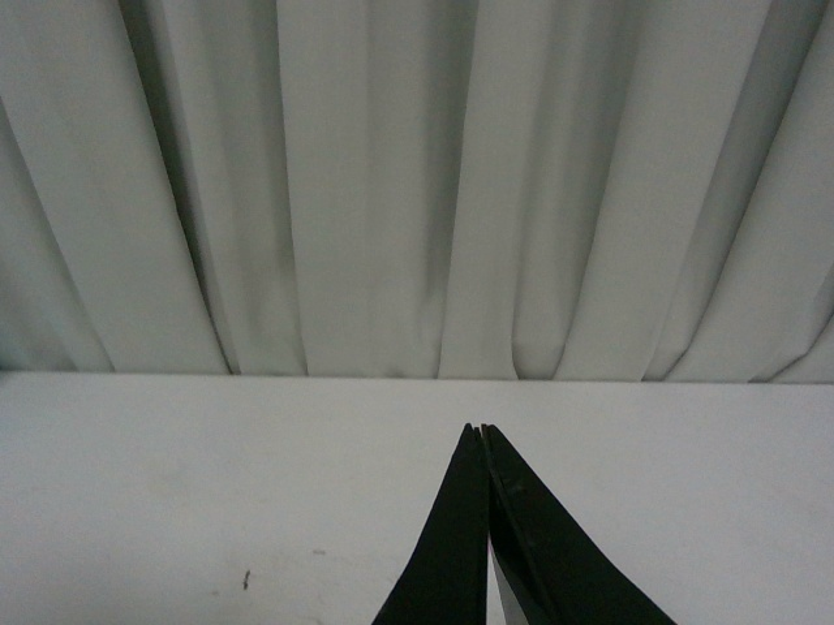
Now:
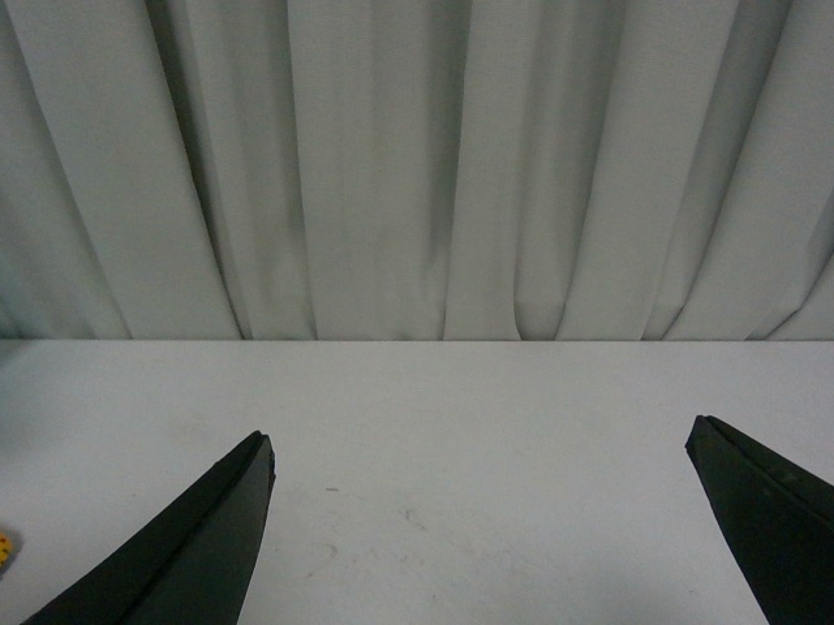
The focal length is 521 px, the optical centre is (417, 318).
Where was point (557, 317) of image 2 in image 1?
[555, 358]
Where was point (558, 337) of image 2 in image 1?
[556, 377]
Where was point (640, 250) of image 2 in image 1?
[645, 294]
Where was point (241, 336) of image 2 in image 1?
[229, 371]
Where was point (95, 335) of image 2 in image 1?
[76, 367]
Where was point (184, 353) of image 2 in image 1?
[168, 388]
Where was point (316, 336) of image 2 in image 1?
[306, 372]
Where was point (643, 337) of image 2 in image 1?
[644, 378]
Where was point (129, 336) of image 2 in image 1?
[112, 369]
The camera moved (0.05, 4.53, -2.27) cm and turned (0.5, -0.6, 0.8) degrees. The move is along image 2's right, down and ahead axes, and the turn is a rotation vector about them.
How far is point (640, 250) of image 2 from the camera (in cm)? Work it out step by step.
In image 1: (645, 294)
Lens distortion: small
With the camera's turn undone = (645, 294) rotated by (-0.5, 0.6, -0.8) degrees = (651, 295)
Shift in y = 295 - 250 = 45 px
Pixels from centre = 295 - 318 = -23 px
Depth = (focal length * move down - pixels from centre * move ahead) / shift = (521 * 4.53 - (-23) * (-2.27)) / 45 = (2360.13 - 52.21) / 45 = 2307.92 / 45 = 51.3 cm
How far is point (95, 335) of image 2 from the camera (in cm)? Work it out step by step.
In image 1: (76, 367)
Lens distortion: small
With the camera's turn undone = (76, 367) rotated by (-0.5, 0.6, -0.8) degrees = (84, 376)
Shift in y = 376 - 335 = 41 px
Pixels from centre = 376 - 318 = 58 px
Depth = (focal length * move down - pixels from centre * move ahead) / shift = (521 * 4.53 - 58 * (-2.27)) / 41 = (2360.13 - (-131.66)) / 41 = 2491.79 / 41 = 60.8 cm
